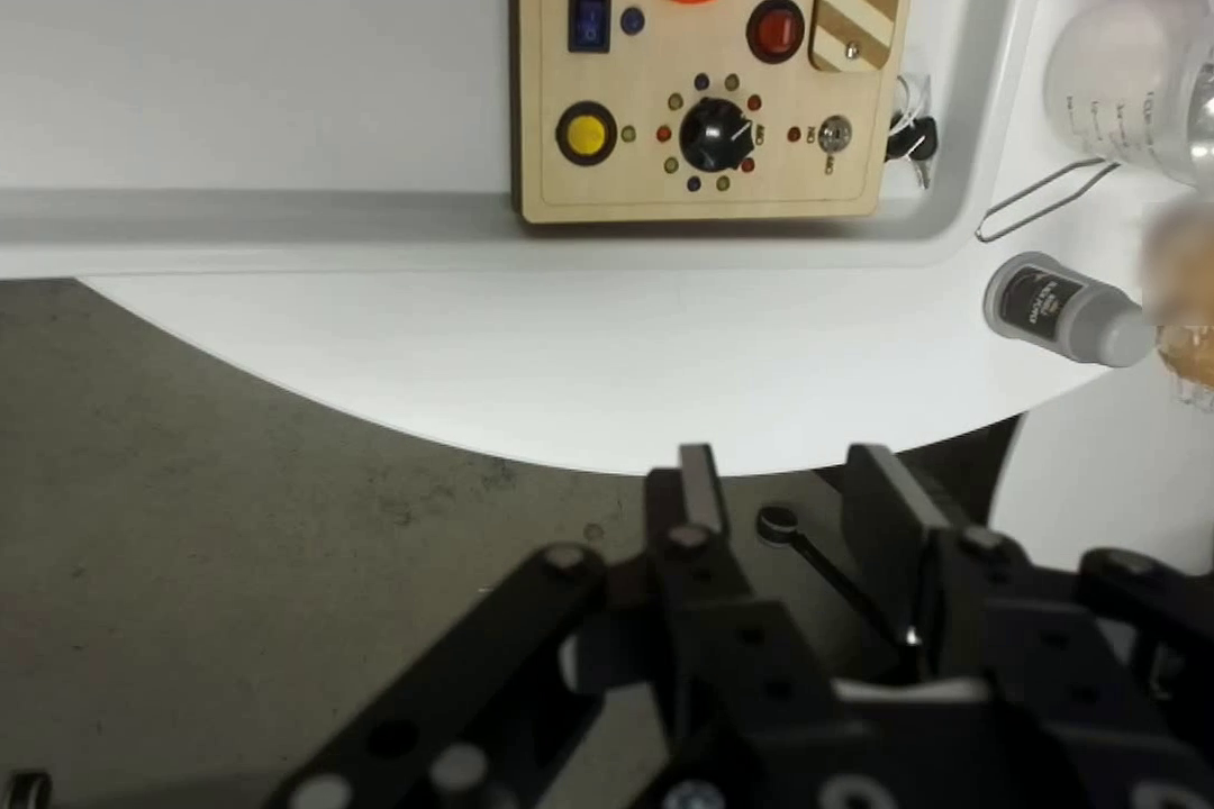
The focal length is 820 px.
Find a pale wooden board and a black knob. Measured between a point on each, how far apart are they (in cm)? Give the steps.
Pale wooden board: pixel (690, 43), depth ~ 30.0 cm
Black knob: pixel (715, 133), depth ~ 31.0 cm
Offset across the image ~ 3.1 cm
Depth offset = 31.0 - 30.0 = 1.0 cm
Distance = sqrt(offset across the image**2 + depth offset**2) = sqrt(3.1**2 + 1.0**2) = 3.3 cm
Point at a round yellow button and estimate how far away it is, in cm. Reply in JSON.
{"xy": [586, 138], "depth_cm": 30.6}
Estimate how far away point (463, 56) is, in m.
0.307
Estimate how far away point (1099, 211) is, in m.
0.412
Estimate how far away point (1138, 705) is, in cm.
8.7
